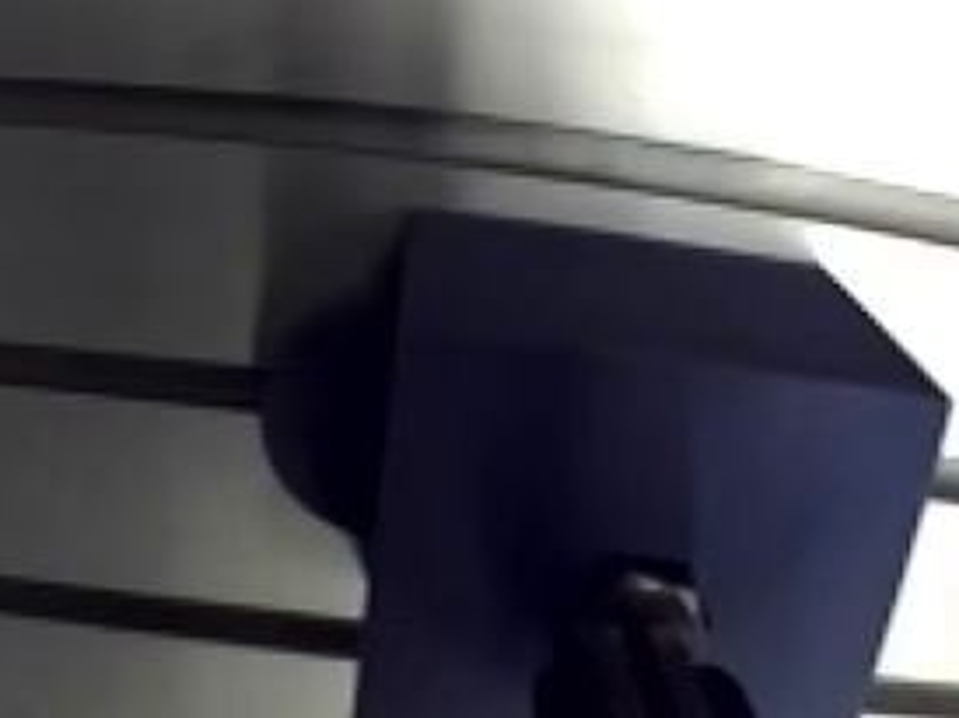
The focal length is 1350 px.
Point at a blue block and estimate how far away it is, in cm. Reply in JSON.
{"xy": [666, 404], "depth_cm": 16.8}
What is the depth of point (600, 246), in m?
0.22
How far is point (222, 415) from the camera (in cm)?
24.7
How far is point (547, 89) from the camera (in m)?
0.22
